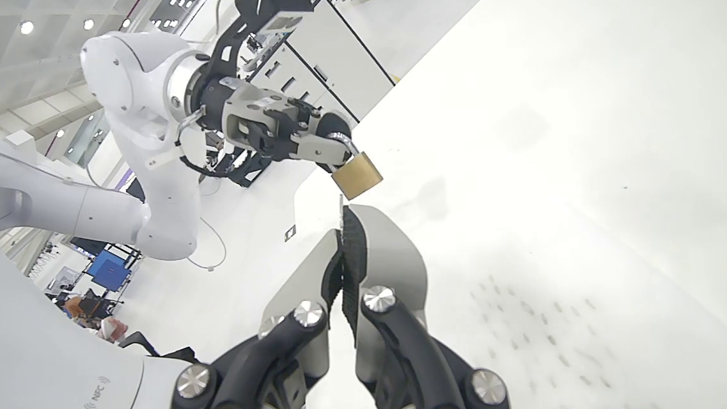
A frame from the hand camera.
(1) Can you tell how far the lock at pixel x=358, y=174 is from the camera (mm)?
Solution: 285 millimetres.
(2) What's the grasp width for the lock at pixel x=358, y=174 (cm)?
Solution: 3.8 centimetres.
